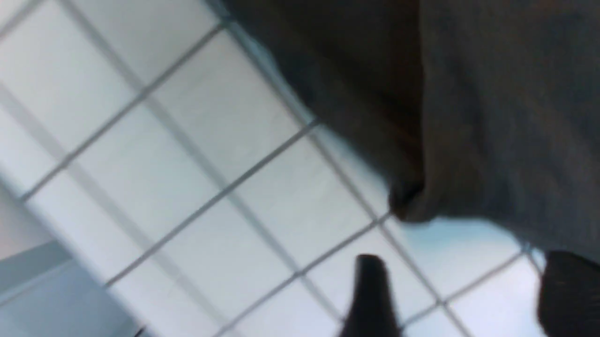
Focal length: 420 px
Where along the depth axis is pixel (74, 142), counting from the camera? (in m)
0.175
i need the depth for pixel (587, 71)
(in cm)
15.5
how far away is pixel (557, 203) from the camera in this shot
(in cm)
17.0
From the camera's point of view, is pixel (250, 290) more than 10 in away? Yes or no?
No
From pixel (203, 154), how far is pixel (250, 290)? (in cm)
6.7
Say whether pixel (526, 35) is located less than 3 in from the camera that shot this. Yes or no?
No
